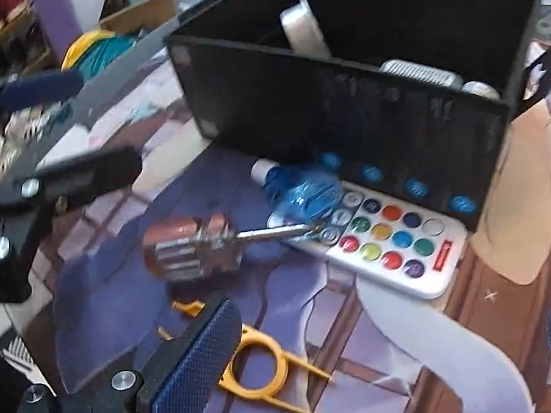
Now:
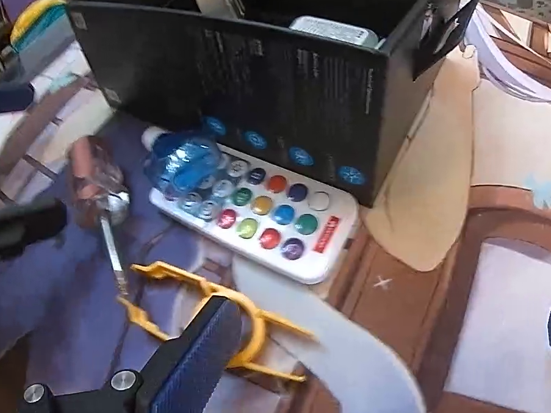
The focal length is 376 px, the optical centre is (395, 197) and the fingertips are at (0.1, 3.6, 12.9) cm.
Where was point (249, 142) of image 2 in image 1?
[365, 175]
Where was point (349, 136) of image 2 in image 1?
[465, 171]
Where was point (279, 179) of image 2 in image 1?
[392, 208]
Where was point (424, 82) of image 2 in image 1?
[514, 122]
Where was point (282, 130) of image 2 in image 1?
[399, 165]
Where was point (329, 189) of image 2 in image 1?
[440, 216]
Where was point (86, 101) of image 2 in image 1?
[175, 132]
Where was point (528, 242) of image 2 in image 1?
out of view
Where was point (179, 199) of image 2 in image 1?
[300, 227]
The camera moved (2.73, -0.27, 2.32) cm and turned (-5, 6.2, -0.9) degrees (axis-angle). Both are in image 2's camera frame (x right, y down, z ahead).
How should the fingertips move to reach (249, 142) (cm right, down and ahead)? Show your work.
In image 1: (365, 175)
Lens distortion: too large to triangulate
Depth by eye ≈ 14.4 cm
Right of the camera ≈ -6.0 cm
Down from the camera ≈ -2.2 cm
From the fingertips = (right, down, depth) − fingertips = (-6.0, -2.2, 14.4) − (0.1, 3.6, 12.9) = (-6.1, -5.8, 1.5) cm
Would the fingertips close on that exact spot? no
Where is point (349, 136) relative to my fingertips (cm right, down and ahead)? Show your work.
In image 1: (465, 171)
Lens distortion: small
Corrected for the turn = (465, 171) rotated by (5, -6.2, 0.9) degrees = (425, 139)
Disparity in x = 425 − 349 = 76 px
Pixels from centre = 425 − 395 = 30 px
Depth = (focal length × move right − pixels from centre × move ahead) / disparity = (376 × 2.73 − 30 × 2.32) / 76 = (1026.48 − 69.6) / 76 = 956.88 / 76 = 12.6 cm
Right of the camera = (x − centre x) × depth / focal length = (349 − 395) × 12.6 / 376 = -1.5 cm
Down from the camera = (y − centre y) × depth / focal length = (136 − 197) × 12.6 / 376 = -2.0 cm
From the fingertips = (right, down, depth) − fingertips = (-1.5, -2.0, 12.6) − (0.1, 3.6, 12.9) = (-1.6, -5.6, -0.3) cm
Would the fingertips close on that exact spot? no
